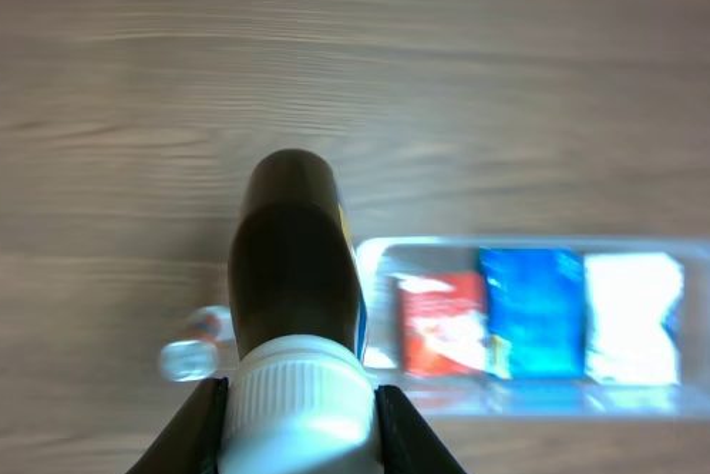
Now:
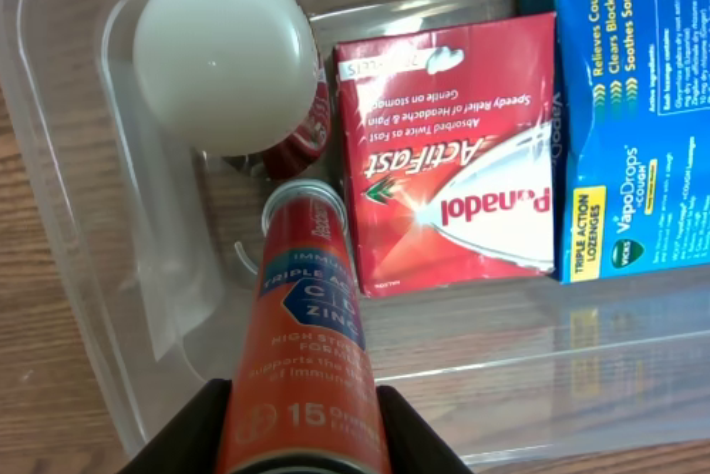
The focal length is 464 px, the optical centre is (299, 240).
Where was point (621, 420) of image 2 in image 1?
[525, 464]
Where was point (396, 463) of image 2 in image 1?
on the gripper
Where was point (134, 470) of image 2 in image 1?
on the gripper
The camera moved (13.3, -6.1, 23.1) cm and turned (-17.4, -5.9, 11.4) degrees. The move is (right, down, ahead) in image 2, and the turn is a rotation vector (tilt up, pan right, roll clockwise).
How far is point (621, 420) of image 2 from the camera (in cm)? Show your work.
Same point in image 1: (525, 464)
Lens distortion: small
Without the rotation = (525, 464) rotated by (17.4, 5.9, -11.4) degrees = (592, 266)
Shift in y = 266 - 420 = -154 px
Pixels from centre = 266 - 240 = 26 px
Depth = (focal length × move down - pixels from centre × move ahead) / shift = (464 × (-6.1) - 26 × 23.1) / (-154) = (-2830.4 - 600.6) / (-154) = -3431 / (-154) = 22.3 cm
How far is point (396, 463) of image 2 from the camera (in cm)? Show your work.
Same point in image 1: it moves with the camera, so can't triangulate
Depth by eye ≈ 6.9 cm
